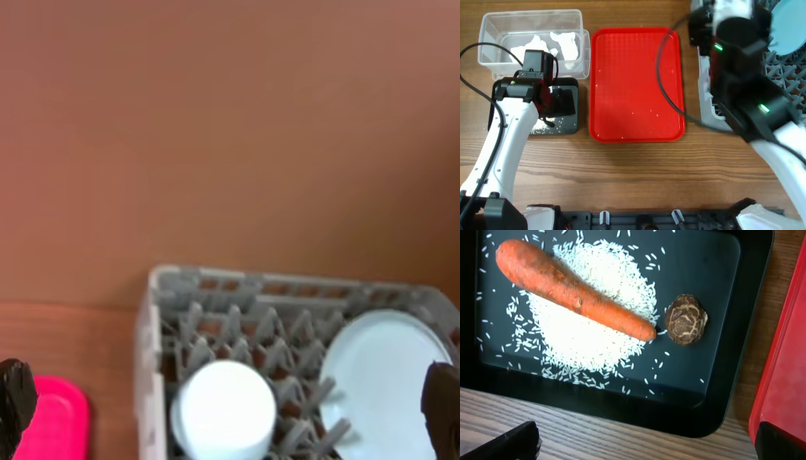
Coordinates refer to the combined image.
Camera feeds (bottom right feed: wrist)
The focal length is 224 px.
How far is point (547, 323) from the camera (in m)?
0.221
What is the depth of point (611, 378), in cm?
22.6
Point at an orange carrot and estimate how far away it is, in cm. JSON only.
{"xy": [573, 292], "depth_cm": 18.3}
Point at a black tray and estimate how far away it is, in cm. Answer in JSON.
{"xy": [711, 271], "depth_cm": 19.9}
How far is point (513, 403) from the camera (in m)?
0.245
